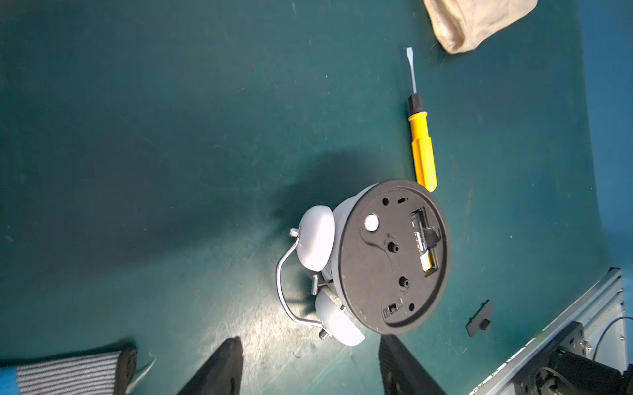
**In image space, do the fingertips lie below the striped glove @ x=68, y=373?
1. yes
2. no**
2

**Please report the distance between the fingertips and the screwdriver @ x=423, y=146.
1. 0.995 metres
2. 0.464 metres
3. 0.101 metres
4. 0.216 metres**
4

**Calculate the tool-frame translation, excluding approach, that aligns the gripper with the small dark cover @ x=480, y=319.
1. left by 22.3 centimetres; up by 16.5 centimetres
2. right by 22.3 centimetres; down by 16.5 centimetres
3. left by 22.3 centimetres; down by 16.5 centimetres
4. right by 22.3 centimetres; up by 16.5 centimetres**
2

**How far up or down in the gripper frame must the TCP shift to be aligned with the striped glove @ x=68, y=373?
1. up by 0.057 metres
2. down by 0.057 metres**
2

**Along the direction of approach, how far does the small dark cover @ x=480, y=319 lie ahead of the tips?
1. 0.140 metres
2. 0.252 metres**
1

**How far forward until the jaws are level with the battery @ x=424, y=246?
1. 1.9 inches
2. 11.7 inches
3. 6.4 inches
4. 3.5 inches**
4

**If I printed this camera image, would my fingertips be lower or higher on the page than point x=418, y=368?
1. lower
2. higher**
2

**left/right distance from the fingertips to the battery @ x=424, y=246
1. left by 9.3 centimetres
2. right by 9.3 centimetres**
2

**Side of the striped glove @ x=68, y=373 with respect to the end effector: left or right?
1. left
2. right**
1

